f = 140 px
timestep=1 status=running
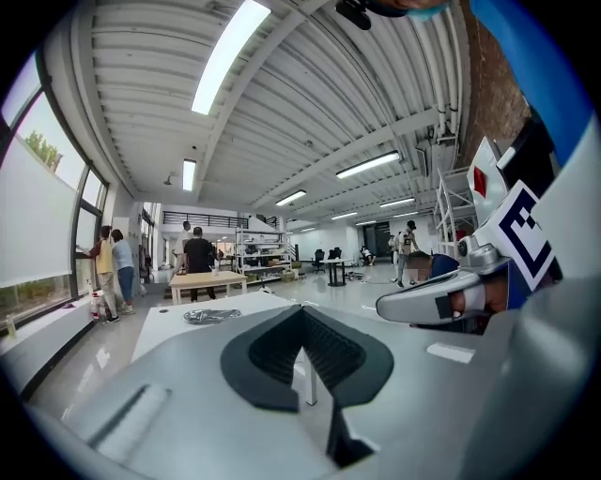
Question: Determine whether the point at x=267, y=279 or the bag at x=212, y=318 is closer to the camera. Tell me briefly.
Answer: The bag at x=212, y=318, it seems.

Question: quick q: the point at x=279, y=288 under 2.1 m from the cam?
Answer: No.

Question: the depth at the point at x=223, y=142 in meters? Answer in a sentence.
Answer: It's roughly 1.90 m from the lens.

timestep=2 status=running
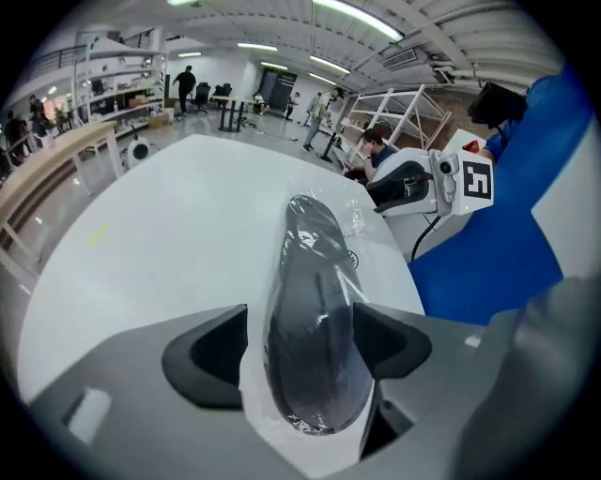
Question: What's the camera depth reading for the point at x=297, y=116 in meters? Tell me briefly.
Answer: 4.64 m from the camera.

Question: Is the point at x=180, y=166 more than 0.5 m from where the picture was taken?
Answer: No.

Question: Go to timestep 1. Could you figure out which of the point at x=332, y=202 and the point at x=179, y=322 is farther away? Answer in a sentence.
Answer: The point at x=332, y=202 sits farther back.

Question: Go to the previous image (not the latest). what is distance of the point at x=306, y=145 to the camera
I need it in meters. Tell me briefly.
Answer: 2.18 m.

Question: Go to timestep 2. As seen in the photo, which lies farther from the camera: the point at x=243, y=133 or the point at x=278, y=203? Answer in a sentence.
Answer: It's the point at x=243, y=133.

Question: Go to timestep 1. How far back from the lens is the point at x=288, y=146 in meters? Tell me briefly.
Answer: 2.21 m or so.

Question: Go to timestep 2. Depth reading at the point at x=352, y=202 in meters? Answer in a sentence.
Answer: It's about 0.36 m away.

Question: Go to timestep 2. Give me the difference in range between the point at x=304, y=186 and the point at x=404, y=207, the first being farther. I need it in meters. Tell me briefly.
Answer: 0.14 m.

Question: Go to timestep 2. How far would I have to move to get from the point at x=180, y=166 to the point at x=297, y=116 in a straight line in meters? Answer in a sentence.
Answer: It comes to 6.43 m.

